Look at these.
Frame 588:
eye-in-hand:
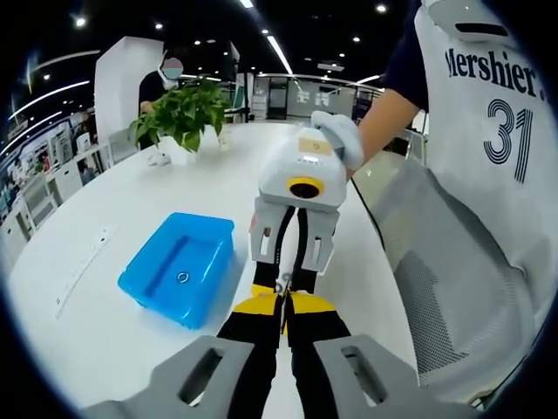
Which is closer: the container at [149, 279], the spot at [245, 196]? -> container at [149, 279]
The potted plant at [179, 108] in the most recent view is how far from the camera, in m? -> 0.455
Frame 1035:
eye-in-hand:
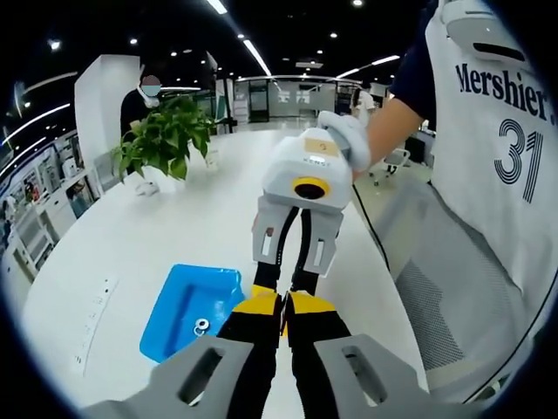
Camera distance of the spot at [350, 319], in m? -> 0.234
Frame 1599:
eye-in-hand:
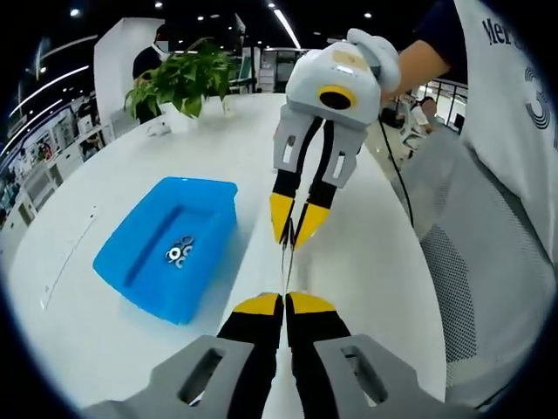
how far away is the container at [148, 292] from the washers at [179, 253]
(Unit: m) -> 0.062
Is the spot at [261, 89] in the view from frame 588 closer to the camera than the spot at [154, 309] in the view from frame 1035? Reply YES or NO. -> NO
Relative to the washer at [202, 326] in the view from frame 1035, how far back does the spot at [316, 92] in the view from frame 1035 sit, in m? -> 5.041
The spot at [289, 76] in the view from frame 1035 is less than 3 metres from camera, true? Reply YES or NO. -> NO
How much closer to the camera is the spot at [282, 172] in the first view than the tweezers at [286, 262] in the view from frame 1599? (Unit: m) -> 0.066
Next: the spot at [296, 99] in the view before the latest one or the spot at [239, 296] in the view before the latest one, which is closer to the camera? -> spot at [239, 296] in the view before the latest one
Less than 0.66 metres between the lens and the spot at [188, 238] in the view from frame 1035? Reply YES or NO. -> YES
